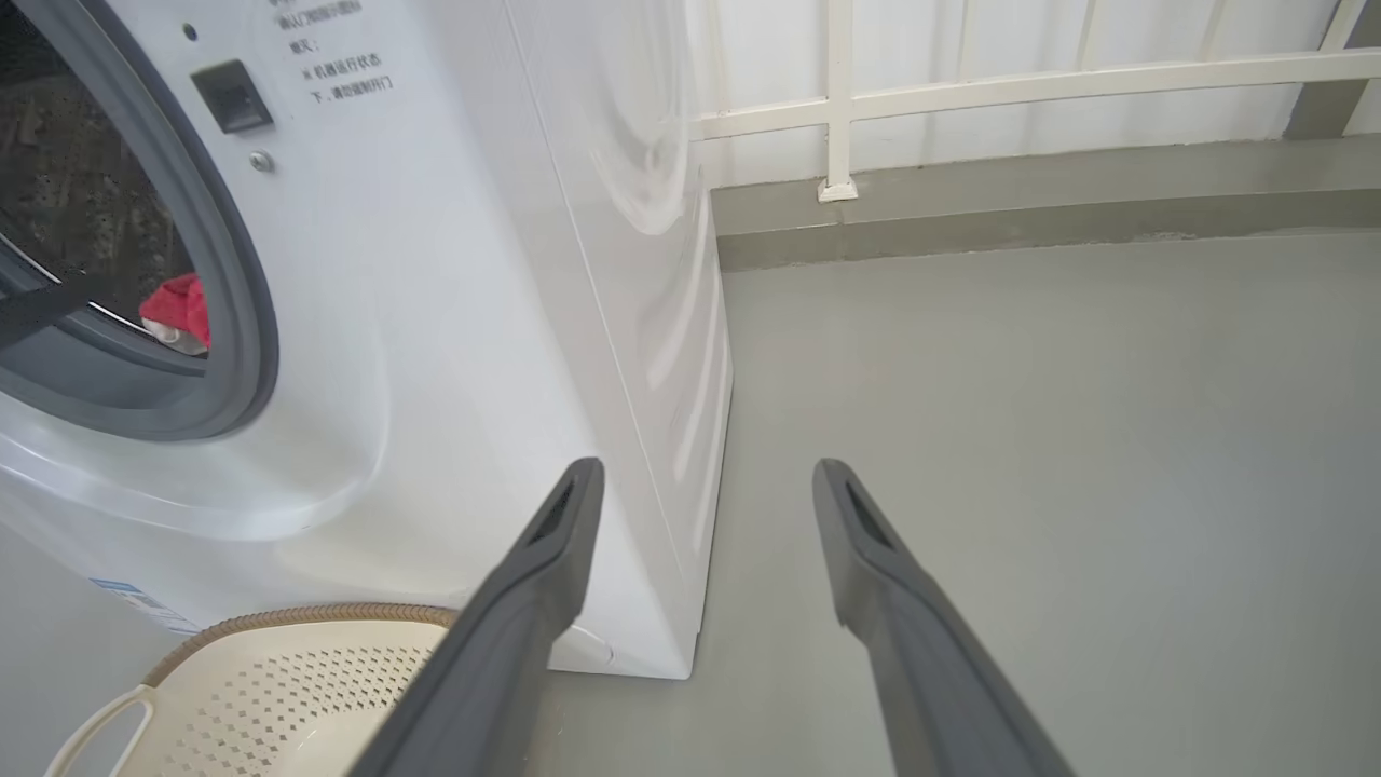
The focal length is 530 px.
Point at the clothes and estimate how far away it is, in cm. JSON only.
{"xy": [178, 308], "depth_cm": 34.0}
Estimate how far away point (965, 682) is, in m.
0.060
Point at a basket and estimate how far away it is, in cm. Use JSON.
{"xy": [303, 681], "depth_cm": 43.2}
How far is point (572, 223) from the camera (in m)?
0.220
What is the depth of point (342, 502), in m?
0.312
